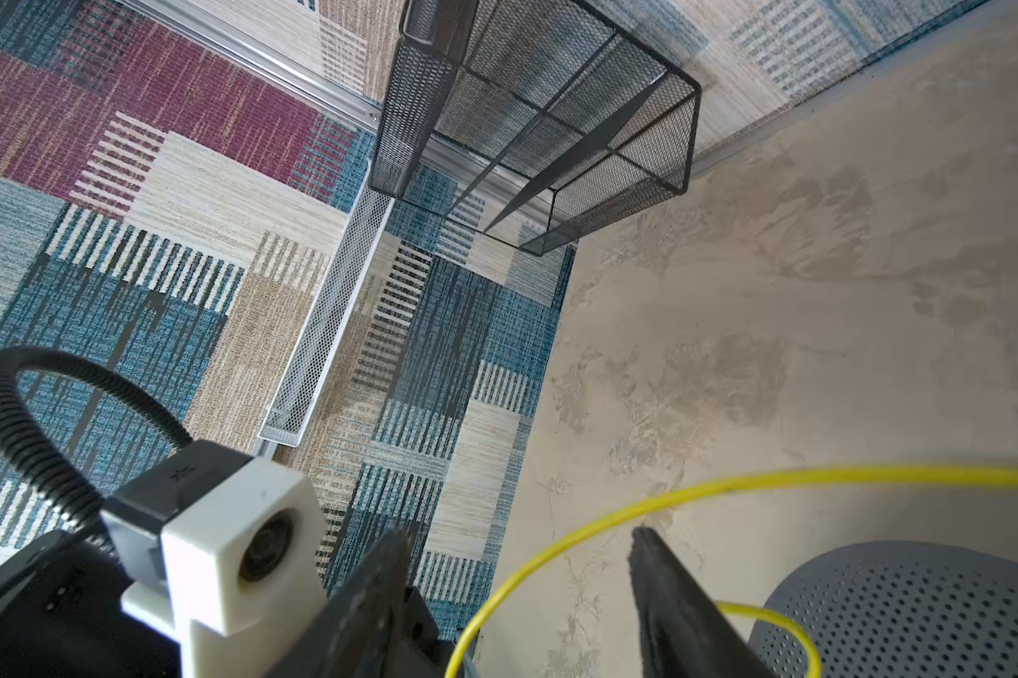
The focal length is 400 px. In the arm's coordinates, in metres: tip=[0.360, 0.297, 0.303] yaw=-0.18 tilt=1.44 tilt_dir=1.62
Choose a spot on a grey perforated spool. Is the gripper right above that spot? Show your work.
Grey perforated spool: pixel (913, 615)
Spot straight below the gripper: (959, 660)
Error right in the image ≈ -0.006 m
Error up in the image ≈ 0.017 m
Image right, in the arm's axes = (cos(yaw), sin(yaw)) = (cos(-0.18), sin(-0.18)) = (0.984, -0.179)
Image up, in the arm's axes = (-sin(yaw), cos(yaw)) = (0.179, 0.984)
Move = error right × image right + error up × image up = -0.006 × (0.984, -0.179) + 0.017 × (0.179, 0.984) = (-0.003, 0.018) m
New position = tip + move = (0.360, 0.297) + (-0.003, 0.018) = (0.357, 0.315) m
Length of the move = √((-0.003)² + 0.018²) = 0.018 m
Lined up (within 0.02 m)? 0.018 < 0.02, so yes
